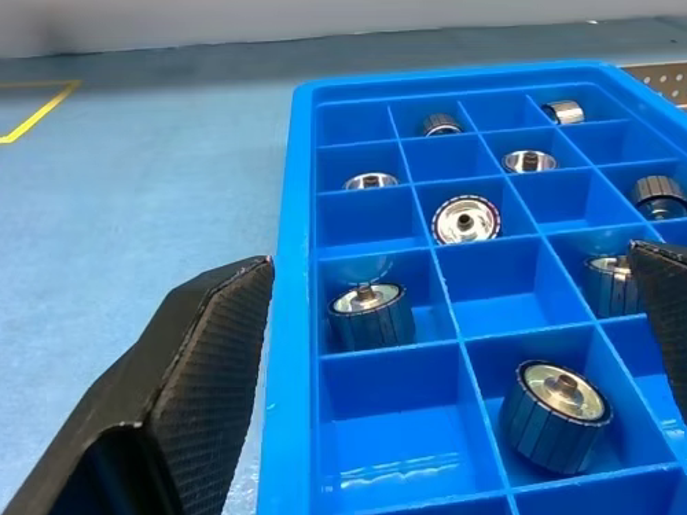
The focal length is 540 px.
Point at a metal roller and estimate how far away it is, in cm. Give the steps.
Pixel: (555, 416)
Edges: (507, 394), (596, 439)
Apparent span = √((596 - 507)² + (439 - 394)²) = 100 px
True span ≈ 3.1 cm
Depth = focal length · true span / apparent span = 540 · 3.1 / 100 = 16.7 cm
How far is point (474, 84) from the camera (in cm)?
38.3
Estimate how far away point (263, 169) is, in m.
0.388
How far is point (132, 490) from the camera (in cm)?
6.0
